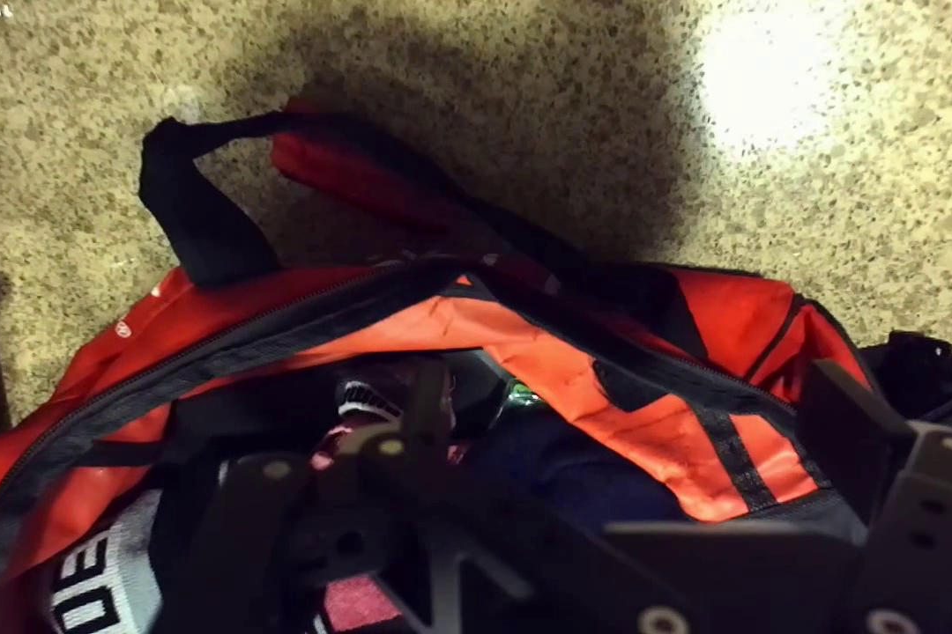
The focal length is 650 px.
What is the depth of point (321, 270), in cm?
27.5
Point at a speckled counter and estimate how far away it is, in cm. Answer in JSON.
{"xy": [934, 212], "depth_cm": 34.1}
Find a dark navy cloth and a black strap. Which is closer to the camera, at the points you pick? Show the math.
Dark navy cloth: at (573, 466), depth ≈ 32.4 cm
Black strap: at (203, 220), depth ≈ 25.8 cm
Depths: 25.8 < 32.4
Answer: black strap
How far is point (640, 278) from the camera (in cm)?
31.5
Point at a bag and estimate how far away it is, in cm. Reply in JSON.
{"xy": [736, 317], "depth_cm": 31.9}
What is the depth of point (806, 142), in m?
0.34
